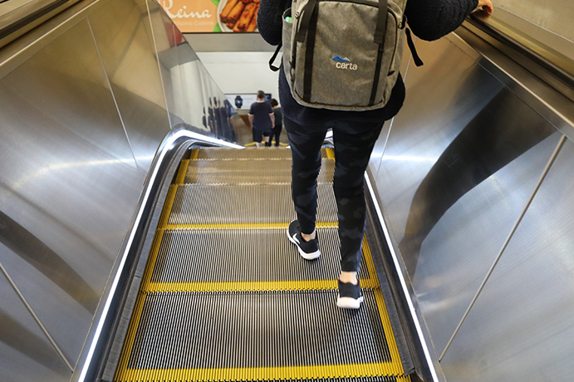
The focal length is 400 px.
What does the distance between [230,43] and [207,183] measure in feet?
32.2

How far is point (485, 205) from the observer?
61.5 inches

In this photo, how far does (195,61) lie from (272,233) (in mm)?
4313

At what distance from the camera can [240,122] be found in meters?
16.7

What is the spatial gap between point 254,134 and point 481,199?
29.5 ft

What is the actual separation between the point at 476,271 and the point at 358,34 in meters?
1.01

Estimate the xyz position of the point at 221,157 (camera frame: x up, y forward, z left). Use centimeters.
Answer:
(39, 466, 76)

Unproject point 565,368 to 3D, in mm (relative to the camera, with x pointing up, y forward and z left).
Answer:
(-483, 1092, -758)

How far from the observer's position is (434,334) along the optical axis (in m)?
1.92

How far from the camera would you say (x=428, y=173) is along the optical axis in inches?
86.0

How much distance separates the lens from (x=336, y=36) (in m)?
1.37

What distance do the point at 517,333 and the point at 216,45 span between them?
1242 centimetres

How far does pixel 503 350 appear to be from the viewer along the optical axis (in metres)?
1.37

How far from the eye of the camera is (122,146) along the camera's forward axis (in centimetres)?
256

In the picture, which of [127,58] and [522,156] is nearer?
[522,156]

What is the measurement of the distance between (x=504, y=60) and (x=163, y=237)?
232cm

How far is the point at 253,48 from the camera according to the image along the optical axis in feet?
41.2

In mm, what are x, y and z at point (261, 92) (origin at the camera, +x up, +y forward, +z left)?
(2243, 9223, 587)

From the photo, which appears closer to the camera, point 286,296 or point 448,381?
point 448,381

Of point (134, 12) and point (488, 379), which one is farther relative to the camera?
point (134, 12)

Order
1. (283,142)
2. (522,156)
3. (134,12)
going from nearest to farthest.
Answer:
(522,156), (134,12), (283,142)

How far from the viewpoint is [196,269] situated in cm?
263

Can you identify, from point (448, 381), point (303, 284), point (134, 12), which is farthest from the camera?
point (134, 12)
